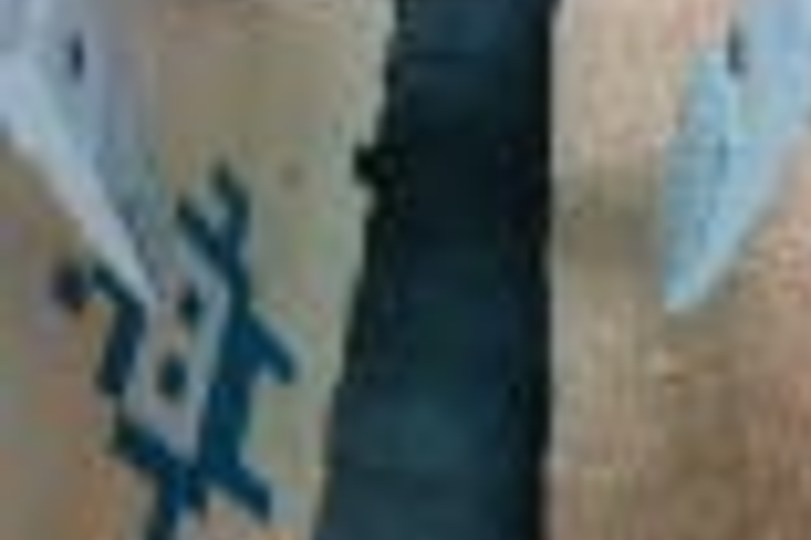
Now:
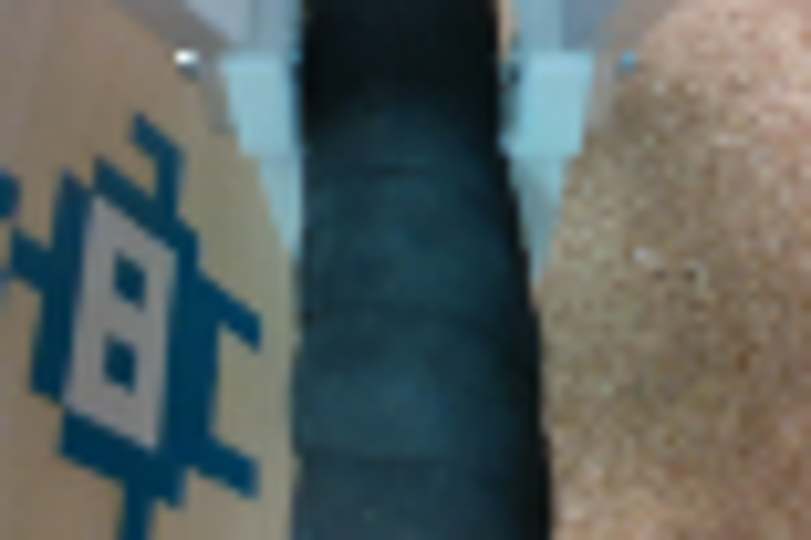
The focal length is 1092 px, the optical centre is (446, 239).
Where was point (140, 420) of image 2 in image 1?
[182, 432]
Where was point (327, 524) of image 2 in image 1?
[348, 523]
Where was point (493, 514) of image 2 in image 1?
[491, 534]
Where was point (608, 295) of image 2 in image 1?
[617, 391]
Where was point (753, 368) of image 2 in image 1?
[745, 478]
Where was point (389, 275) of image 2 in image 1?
[429, 322]
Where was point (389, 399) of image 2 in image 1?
[416, 425]
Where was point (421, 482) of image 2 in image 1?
[433, 498]
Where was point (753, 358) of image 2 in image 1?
[747, 469]
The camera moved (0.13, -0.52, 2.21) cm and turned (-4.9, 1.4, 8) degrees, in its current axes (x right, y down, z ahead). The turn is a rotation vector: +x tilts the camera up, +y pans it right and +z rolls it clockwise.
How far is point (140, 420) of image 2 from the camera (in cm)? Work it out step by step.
In image 1: (182, 432)
Lens distortion: small
Corrected for the turn = (182, 432) rotated by (4.9, -1.4, -8) degrees = (180, 374)
Shift in y = 374 − 420 = -46 px
Pixels from centre = 374 − 239 = 135 px
Depth = (focal length × move down − pixels from centre × move ahead) / shift = (1092 × (-0.52) − 135 × 2.21) / (-46) = (-567.84 − 298.35) / (-46) = -866.19 / (-46) = 18.8 cm
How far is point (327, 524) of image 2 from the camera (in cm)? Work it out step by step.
In image 1: (348, 523)
Lens distortion: small
Corrected for the turn = (348, 523) rotated by (4.9, -1.4, -8) degrees = (357, 438)
Shift in y = 438 − 524 = -86 px
Pixels from centre = 438 − 239 = 199 px
Depth = (focal length × move down − pixels from centre × move ahead) / shift = (1092 × (-0.52) − 199 × 2.21) / (-86) = (-567.84 − 439.79) / (-86) = -1007.63 / (-86) = 11.7 cm
